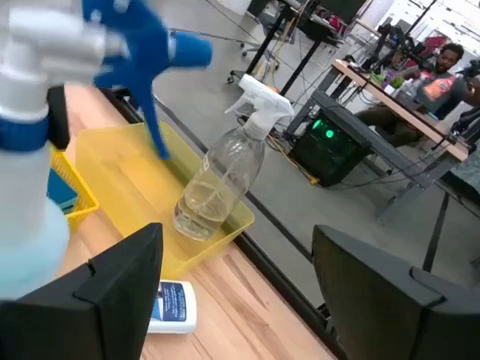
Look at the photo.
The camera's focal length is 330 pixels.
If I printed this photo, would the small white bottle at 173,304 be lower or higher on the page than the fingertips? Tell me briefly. The small white bottle at 173,304 is lower in the photo.
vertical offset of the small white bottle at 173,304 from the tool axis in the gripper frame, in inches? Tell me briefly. The gripper should go 8.5 in down.
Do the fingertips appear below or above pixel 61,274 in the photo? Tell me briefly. In the photo, the fingertips are above pixel 61,274.
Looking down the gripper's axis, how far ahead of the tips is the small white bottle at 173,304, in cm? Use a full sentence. The remaining forward travel before the fingers are even with the small white bottle at 173,304 is 21.4 cm.
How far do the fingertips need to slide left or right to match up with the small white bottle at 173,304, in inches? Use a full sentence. The left/right displacement of the small white bottle at 173,304 relative to the tool tip is 2.0 in left.
